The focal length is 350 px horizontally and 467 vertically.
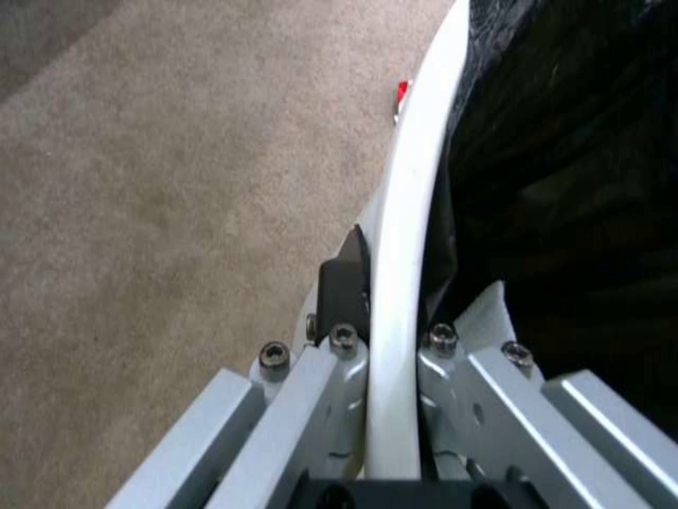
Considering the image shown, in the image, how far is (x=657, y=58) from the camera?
15.2cm

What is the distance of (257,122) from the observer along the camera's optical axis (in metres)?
0.56

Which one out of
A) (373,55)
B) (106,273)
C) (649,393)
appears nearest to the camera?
(649,393)

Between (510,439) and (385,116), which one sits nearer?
(510,439)

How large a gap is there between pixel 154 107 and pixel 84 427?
13.64 inches

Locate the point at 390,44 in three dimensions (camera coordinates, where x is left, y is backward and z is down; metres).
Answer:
(-0.116, -0.755, -0.342)

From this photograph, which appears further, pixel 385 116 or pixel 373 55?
pixel 373 55

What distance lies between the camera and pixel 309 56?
2.184 feet

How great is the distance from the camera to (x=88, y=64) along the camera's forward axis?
520 millimetres

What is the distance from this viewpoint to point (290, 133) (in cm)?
57.6

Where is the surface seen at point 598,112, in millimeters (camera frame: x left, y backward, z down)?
(-129, -169, -52)

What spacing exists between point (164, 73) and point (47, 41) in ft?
0.53

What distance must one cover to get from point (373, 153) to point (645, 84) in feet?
1.52

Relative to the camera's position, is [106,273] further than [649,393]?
Yes

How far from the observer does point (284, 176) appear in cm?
53.7

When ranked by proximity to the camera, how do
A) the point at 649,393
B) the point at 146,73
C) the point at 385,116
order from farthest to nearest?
the point at 385,116 → the point at 146,73 → the point at 649,393

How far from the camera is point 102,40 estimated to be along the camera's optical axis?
54.6 cm

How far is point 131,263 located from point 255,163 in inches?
7.91

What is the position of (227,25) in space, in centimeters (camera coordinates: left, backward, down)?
(20.5, -64.0, -31.7)

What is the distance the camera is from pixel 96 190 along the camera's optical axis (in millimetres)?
448

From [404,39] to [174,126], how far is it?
518 mm

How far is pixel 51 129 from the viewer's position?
46.4 centimetres

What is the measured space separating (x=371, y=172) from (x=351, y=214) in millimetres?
83
